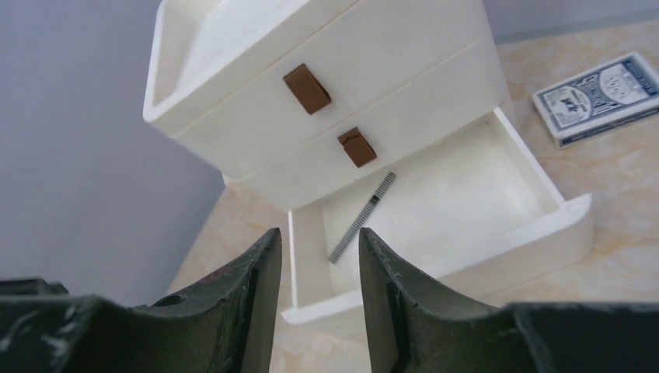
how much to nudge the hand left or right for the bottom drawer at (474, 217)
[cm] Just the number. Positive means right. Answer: +14.7
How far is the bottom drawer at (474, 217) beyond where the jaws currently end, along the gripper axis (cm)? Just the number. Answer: 11.1
